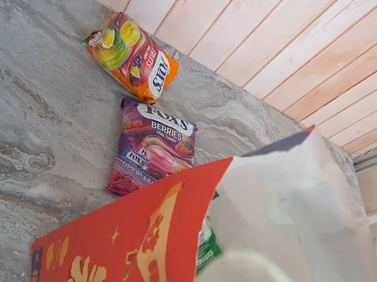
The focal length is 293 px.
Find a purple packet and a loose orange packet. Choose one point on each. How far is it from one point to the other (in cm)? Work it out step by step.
Purple packet: at (154, 148), depth ≈ 41.1 cm
Loose orange packet: at (131, 55), depth ≈ 43.2 cm
Difference in the image plane ≈ 13.5 cm
Depth difference = 43.2 - 41.1 = 2.1 cm
Distance = sqrt(difference in the image plane^2 + depth difference^2) = sqrt(13.5^2 + 2.1^2) = 13.7 cm
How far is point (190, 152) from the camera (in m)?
0.459
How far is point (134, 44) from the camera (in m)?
0.440
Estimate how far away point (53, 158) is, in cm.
36.0
